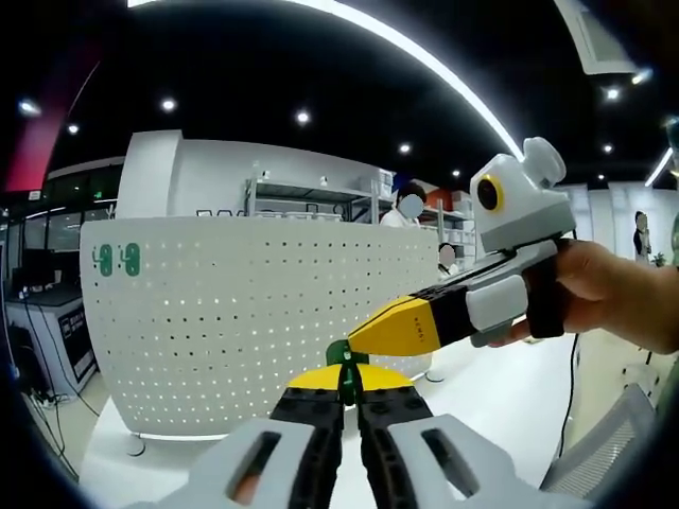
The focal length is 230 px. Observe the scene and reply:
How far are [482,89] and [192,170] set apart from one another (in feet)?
12.34

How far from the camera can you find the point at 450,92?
1996 millimetres

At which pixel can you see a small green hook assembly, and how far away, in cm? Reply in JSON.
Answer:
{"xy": [342, 353], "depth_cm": 12.2}

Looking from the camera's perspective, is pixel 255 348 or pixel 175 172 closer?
pixel 255 348

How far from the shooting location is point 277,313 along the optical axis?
316mm

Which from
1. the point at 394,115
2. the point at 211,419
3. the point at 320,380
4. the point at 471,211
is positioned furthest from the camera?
the point at 471,211

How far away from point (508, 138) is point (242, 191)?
3540 mm

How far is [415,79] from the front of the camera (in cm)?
185.6

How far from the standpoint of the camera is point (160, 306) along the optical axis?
224 mm

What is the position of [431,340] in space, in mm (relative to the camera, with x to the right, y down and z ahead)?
(42, 39, 98)

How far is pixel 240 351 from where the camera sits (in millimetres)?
286

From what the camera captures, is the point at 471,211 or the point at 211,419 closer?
the point at 211,419

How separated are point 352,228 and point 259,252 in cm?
16.3

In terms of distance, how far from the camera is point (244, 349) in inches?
11.35

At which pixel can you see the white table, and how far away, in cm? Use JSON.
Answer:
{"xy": [509, 398], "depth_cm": 31.8}

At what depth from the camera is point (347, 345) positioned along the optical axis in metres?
0.12

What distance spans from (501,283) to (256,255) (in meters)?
0.29

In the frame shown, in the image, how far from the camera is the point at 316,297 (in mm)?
350

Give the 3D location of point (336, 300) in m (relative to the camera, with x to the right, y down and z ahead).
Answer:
(-0.013, 0.069, 0.368)
